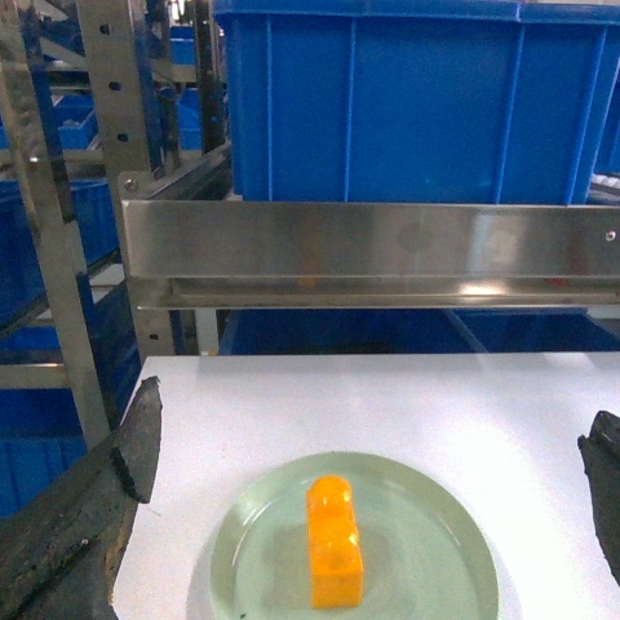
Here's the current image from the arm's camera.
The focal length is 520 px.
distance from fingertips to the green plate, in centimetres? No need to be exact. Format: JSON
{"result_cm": 30}
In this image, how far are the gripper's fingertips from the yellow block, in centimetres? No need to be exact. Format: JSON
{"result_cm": 24}
